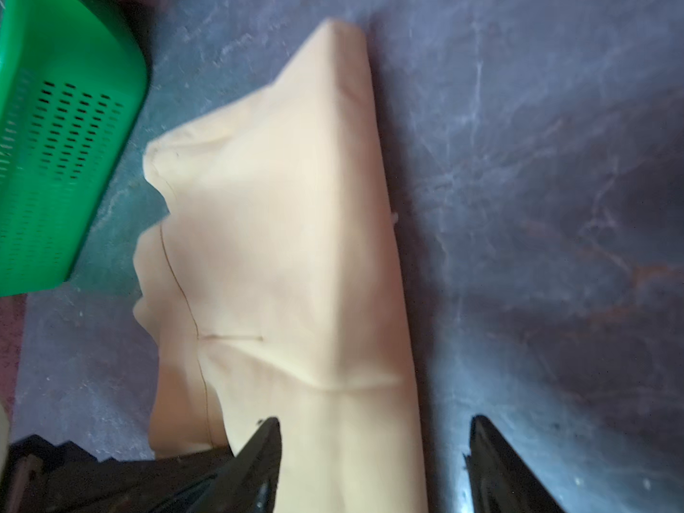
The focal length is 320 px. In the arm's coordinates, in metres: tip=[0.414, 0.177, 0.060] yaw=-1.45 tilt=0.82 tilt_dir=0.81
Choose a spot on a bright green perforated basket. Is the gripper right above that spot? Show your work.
Bright green perforated basket: pixel (31, 150)
Spot straight below the gripper: (437, 401)
Offset right in the image ≈ -0.331 m
Offset up in the image ≈ 0.156 m
Image right, in the arm's axes = (cos(yaw), sin(yaw)) = (cos(-1.45), sin(-1.45)) = (0.121, -0.993)
Image up, in the arm's axes = (-sin(yaw), cos(yaw)) = (0.993, 0.121)
Move = offset right × image right + offset up × image up = -0.331 × (0.121, -0.993) + 0.156 × (0.993, 0.121) = (0.115, 0.348) m
Target = tip + move = (0.414, 0.177) + (0.115, 0.348) = (0.529, 0.525) m
Length of the move = √(0.115² + 0.348²) = 0.367 m
Lined up (within 0.02 m)? 0.367 ≥ 0.02, so no
